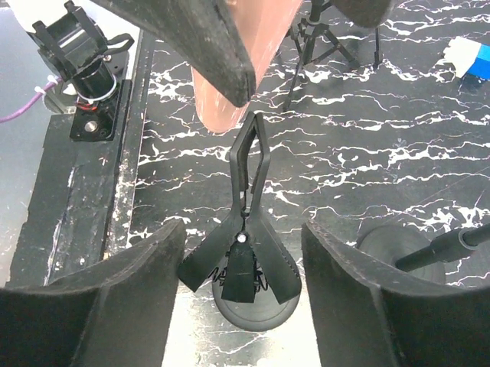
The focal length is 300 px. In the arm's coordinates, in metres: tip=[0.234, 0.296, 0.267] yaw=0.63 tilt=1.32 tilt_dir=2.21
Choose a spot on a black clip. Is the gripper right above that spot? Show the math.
Black clip: at (246, 237)
Where the gripper would land: (242, 226)
Gap right in the picture ≈ 0.002 m
Gap up in the picture ≈ -0.007 m
Picture right, in the arm's axes = (cos(yaw), sin(yaw)) = (cos(0.63), sin(0.63)) = (0.808, 0.589)
Picture up, in the arm's axes = (-sin(yaw), cos(yaw)) = (-0.589, 0.808)
Move = gap right · picture right + gap up · picture up = 0.002 · (0.808, 0.589) + (-0.007) · (-0.589, 0.808) = (0.006, -0.004) m
Target = tip + move = (0.234, 0.296) + (0.006, -0.004) = (0.240, 0.292) m
Length of the move = √(0.006² + (-0.004)²) = 0.007 m
Lined up (within 0.02 m)? 0.007 < 0.02, so yes
